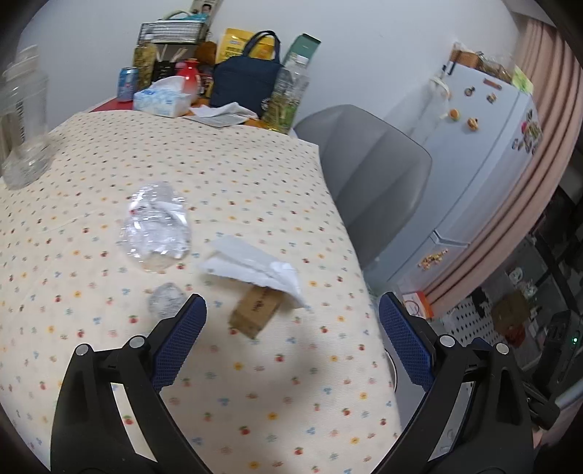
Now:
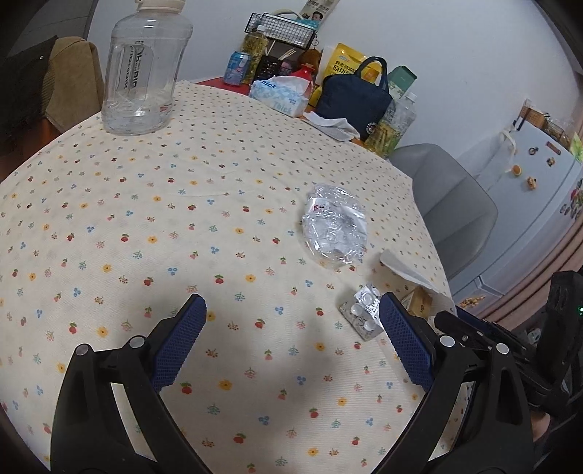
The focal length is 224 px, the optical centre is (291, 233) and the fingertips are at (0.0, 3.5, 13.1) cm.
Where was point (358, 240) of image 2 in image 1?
[179, 235]
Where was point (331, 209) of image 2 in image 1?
[149, 209]
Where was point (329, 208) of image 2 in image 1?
[147, 209]
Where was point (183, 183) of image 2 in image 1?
[46, 221]
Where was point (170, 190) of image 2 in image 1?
[38, 230]
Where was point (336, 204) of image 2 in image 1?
[154, 202]
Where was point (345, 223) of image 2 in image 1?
[164, 220]
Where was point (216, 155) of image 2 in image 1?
[77, 185]
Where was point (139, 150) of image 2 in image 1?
[25, 200]
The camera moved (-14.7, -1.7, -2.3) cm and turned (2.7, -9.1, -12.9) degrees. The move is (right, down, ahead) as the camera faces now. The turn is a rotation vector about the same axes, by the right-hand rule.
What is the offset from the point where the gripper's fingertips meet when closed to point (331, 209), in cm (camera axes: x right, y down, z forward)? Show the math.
Same point in image 1: (149, 209)
Lens distortion: too large to triangulate
Depth ≈ 23.7 cm
Right of the camera = (x - centre x) · depth / focal length = (331 - 291) · 23.7 / 224 = 4.2 cm
Down from the camera = (y - centre y) · depth / focal length = (209 - 233) · 23.7 / 224 = -2.5 cm
Offset = (right, down, depth) - fingertips = (4.2, -2.5, 23.7) - (0.0, 3.5, 13.1) = (4.2, -6.0, 10.6) cm
Between the fingers? no
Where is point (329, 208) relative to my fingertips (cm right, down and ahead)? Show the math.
Same point in image 1: (147, 209)
Lens distortion: too large to triangulate
Depth ≈ 23.7 cm
Right of the camera = (x - centre x) · depth / focal length = (329 - 291) · 23.7 / 224 = 4.0 cm
Down from the camera = (y - centre y) · depth / focal length = (208 - 233) · 23.7 / 224 = -2.6 cm
Offset = (right, down, depth) - fingertips = (4.0, -2.6, 23.7) - (0.0, 3.5, 13.1) = (4.0, -6.1, 10.6) cm
Between the fingers? no
